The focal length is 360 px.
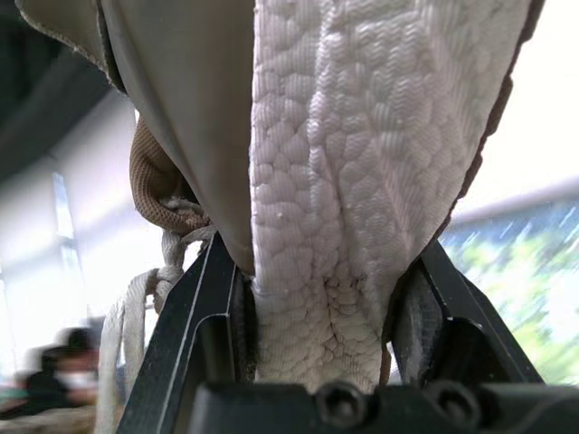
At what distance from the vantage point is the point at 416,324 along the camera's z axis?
70 millimetres

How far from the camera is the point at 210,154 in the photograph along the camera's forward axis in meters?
0.066

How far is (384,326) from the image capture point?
0.078 meters

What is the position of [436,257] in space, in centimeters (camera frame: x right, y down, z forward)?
(3.0, 0.8, 7.2)

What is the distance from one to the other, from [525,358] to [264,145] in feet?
0.183

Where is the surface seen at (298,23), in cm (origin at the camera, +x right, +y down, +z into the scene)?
(0.1, -3.0, 5.6)

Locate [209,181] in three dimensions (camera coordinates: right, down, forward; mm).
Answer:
(-15, -7, 67)

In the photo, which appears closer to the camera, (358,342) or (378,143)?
(378,143)

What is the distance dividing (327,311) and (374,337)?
0.014 m

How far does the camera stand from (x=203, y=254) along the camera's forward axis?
0.239 feet

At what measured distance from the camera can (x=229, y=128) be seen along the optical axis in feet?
0.210

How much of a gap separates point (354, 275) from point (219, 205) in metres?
0.030

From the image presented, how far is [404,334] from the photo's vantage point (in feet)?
0.249

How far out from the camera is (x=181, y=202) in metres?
0.091

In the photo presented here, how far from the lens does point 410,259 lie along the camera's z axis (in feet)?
0.224

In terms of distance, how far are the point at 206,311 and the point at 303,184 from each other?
0.090ft

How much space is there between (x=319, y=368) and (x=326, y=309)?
0.018 metres

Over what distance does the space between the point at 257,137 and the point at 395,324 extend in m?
0.052

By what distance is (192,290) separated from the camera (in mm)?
65
